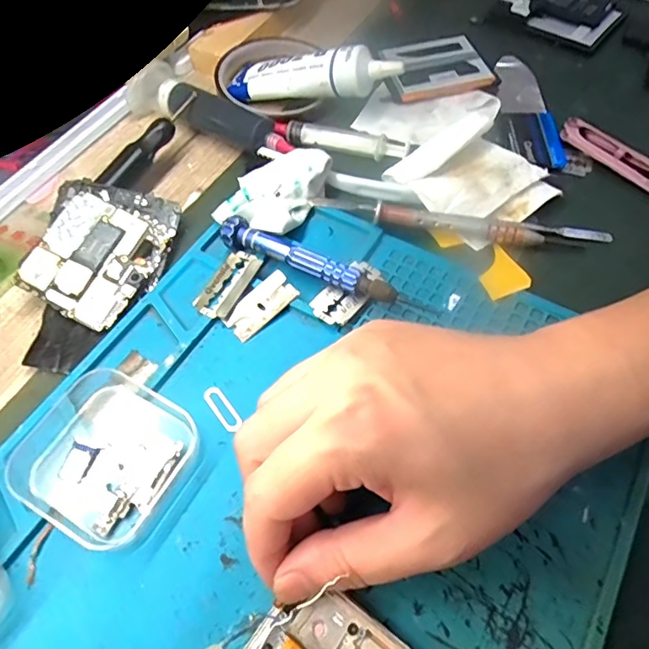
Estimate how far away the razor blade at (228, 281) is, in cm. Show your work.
Edge pixels: (252, 254), (204, 315)
Actual size ~ 4.2 cm
Apparent size = sqrt((252 - 204)**2 + (315 - 254)**2) = 78 px
Focal length ~ 500 px
Depth = focal length * actual size / apparent size = 500 * 4.2 / 78 = 26.9 cm
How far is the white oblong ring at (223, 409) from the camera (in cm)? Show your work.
Edge pixels: (207, 388), (237, 430)
Actual size ~ 2.4 cm
Apparent size = sqrt((237 - 207)**2 + (430 - 388)**2) = 52 px
Depth = focal length * actual size / apparent size = 500 * 2.4 / 52 = 23.1 cm
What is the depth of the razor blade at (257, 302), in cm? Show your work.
Edge pixels: (227, 327), (285, 275)
Actual size ~ 4.1 cm
Apparent size = sqrt((285 - 227)**2 + (327 - 275)**2) = 78 px
Depth = focal length * actual size / apparent size = 500 * 4.1 / 78 = 26.3 cm
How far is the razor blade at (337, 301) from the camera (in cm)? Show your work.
Edge pixels: (321, 320), (374, 267)
Actual size ~ 3.9 cm
Apparent size = sqrt((374 - 321)**2 + (320 - 267)**2) = 75 px
Depth = focal length * actual size / apparent size = 500 * 3.9 / 75 = 26.0 cm
